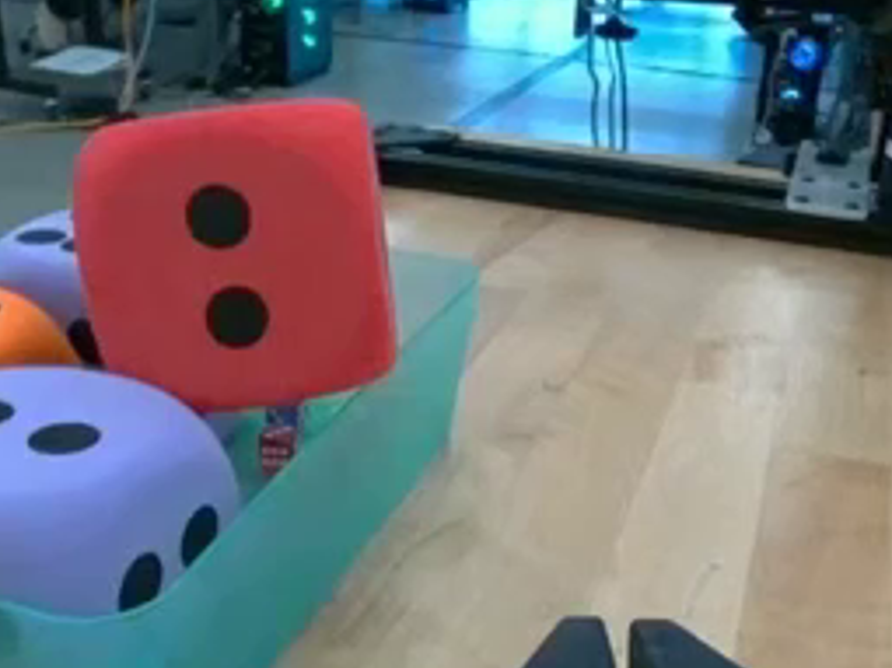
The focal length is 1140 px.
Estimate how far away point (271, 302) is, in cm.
30.3
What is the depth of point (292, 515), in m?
0.31
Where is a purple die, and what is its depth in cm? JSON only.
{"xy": [29, 491], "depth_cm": 25.2}
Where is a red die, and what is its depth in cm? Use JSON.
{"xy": [232, 246], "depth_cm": 29.8}
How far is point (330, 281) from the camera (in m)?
0.30
